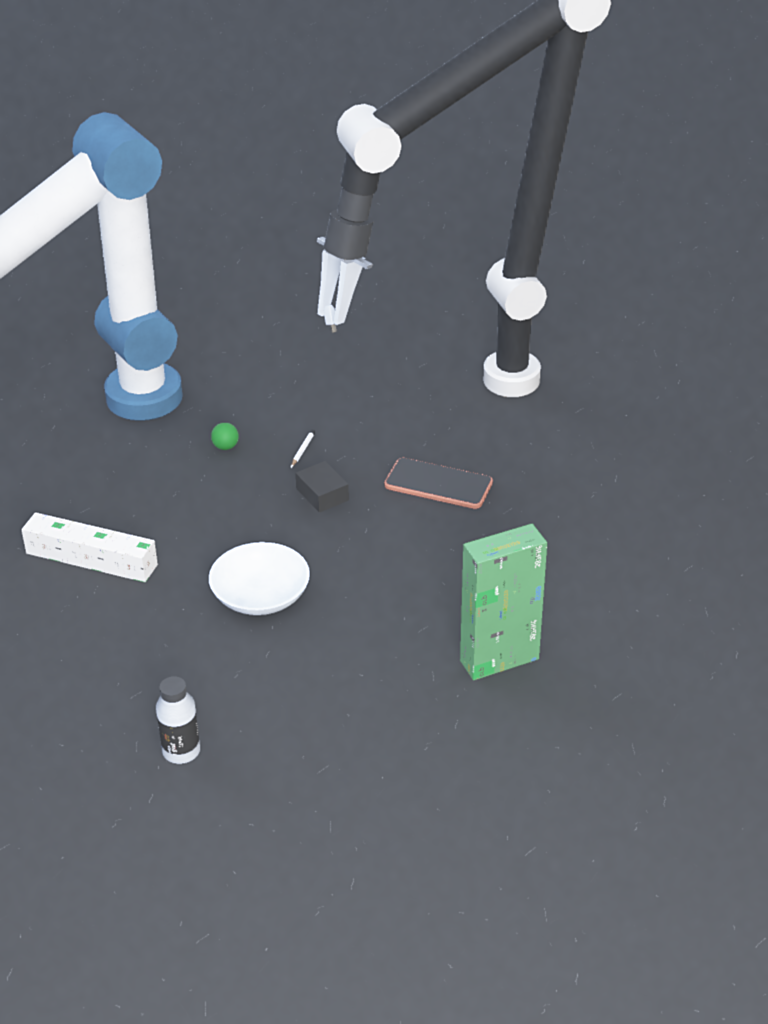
(1) Work out how far the box at (90, 547) is from the camera's viewpoint. Round it. Reply in plain English.
Solution: The camera is separated from the box at (90, 547) by 2.2 meters.
(2) Work out how far the phone at (439, 483) is from the camera's viewpoint. Round it. Reply in plain English.
Solution: The camera is separated from the phone at (439, 483) by 2.3 meters.
(3) Work out how far the bowl at (259, 578) is from the camera's viewpoint. Round it. Reply in plain English.
Solution: The camera is separated from the bowl at (259, 578) by 2.2 meters.
(4) Work out how far pixel (429, 486) is from the camera's viewpoint. Round it. Reply in plain English.
Solution: The camera is separated from pixel (429, 486) by 2.3 meters.
